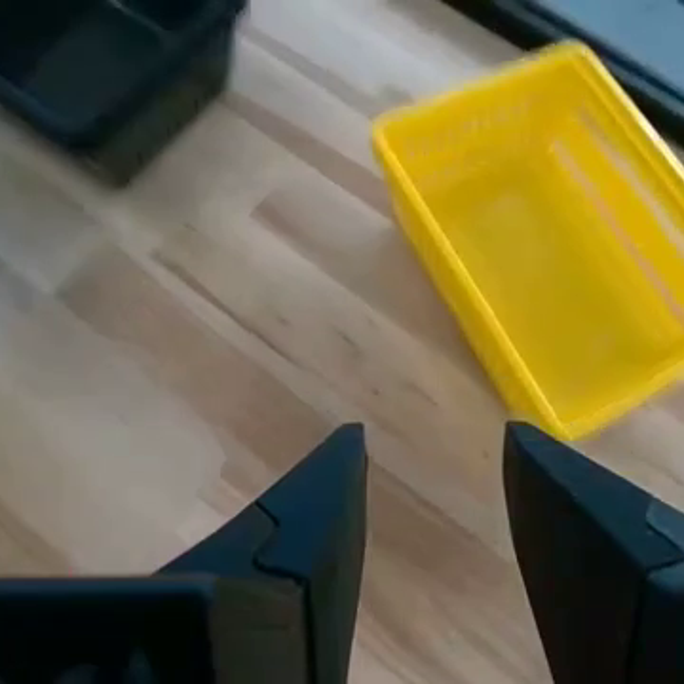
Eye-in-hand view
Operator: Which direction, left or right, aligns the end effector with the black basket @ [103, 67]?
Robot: left
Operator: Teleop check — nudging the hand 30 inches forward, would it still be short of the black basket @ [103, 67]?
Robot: no
